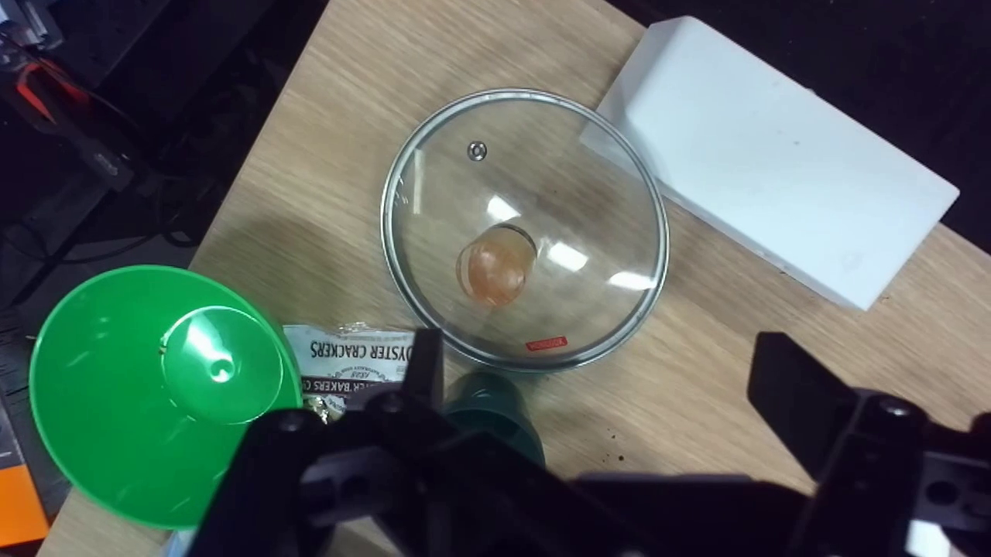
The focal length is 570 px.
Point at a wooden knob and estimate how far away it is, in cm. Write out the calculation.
Position in the image: (498, 267)
Edge pixels: (477, 302), (512, 225)
Apparent span = sqrt((512 - 477)**2 + (302 - 225)**2) = 85 px
Actual span ~ 4.6 cm
Distance = focal length * actual span / apparent span = 570 * 4.6 / 85 = 30.8 cm
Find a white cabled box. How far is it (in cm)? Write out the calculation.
Position in the image: (774, 163)
Edge pixels: (622, 68), (911, 255)
Apparent span = sqrt((911 - 622)**2 + (255 - 68)**2) = 344 px
Actual span ~ 18.7 cm
Distance = focal length * actual span / apparent span = 570 * 18.7 / 344 = 31.0 cm
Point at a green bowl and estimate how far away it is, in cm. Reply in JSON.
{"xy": [117, 394], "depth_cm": 35.6}
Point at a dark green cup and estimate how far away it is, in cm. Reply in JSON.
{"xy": [489, 396], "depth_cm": 33.1}
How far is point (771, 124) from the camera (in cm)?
29.5
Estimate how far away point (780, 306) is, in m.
0.372
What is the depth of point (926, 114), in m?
1.074
